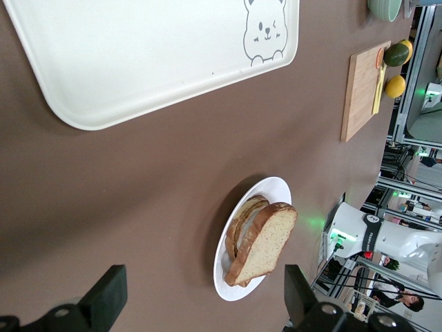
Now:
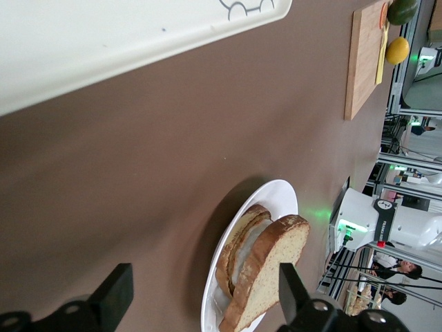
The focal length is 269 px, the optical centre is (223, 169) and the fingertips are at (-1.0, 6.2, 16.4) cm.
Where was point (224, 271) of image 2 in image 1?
[231, 237]
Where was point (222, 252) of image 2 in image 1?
[231, 223]
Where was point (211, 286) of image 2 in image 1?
[221, 249]
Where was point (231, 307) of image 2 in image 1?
[234, 263]
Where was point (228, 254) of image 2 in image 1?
[236, 225]
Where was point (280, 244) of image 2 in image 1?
[273, 219]
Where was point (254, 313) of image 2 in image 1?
[250, 273]
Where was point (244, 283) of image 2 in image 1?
[245, 244]
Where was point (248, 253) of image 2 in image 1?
[250, 225]
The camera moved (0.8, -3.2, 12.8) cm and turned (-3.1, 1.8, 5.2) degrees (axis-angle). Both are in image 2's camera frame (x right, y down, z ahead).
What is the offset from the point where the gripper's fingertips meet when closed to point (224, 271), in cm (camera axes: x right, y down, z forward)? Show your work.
In image 1: (231, 237)
Lens distortion: small
With the camera's turn undone = (231, 237) rotated by (3.1, -1.8, -5.2) degrees = (228, 221)
Parallax in y = 221 - 271 = -50 px
Pixels from centre = 221 - 169 = 52 px
Depth = (focal length * move down - pixels from centre * move ahead) / parallax = (269 * (-3.2) - 52 * 12.8) / (-50) = (-860.8 - 665.6) / (-50) = -1526.4 / (-50) = 30.5 cm
Right of the camera = (x - centre x) * depth / focal length = (224 - 223) * 30.5 / 269 = 0.1 cm
Down from the camera = (y - centre y) * depth / focal length = (271 - 169) * 30.5 / 269 = 11.6 cm
From the fingertips = (right, down, depth) - fingertips = (0.1, 11.6, 30.5) - (-1.0, 6.2, 16.4) = (1.1, 5.4, 14.1) cm
Would the fingertips close on that exact spot? no
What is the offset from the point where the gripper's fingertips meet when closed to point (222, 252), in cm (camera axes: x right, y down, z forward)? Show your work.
In image 1: (231, 223)
Lens distortion: small
With the camera's turn undone = (231, 223) rotated by (3.1, -1.8, -5.2) degrees = (227, 207)
Parallax in y = 207 - 252 = -45 px
Pixels from centre = 207 - 169 = 38 px
Depth = (focal length * move down - pixels from centre * move ahead) / parallax = (269 * (-3.2) - 38 * 12.8) / (-45) = (-860.8 - 486.4) / (-45) = -1347.2 / (-45) = 29.9 cm
Right of the camera = (x - centre x) * depth / focal length = (222 - 223) * 29.9 / 269 = -0.1 cm
Down from the camera = (y - centre y) * depth / focal length = (252 - 169) * 29.9 / 269 = 9.2 cm
From the fingertips = (right, down, depth) - fingertips = (-0.1, 9.2, 29.9) - (-1.0, 6.2, 16.4) = (0.9, 3.0, 13.5) cm
Would the fingertips close on that exact spot? no
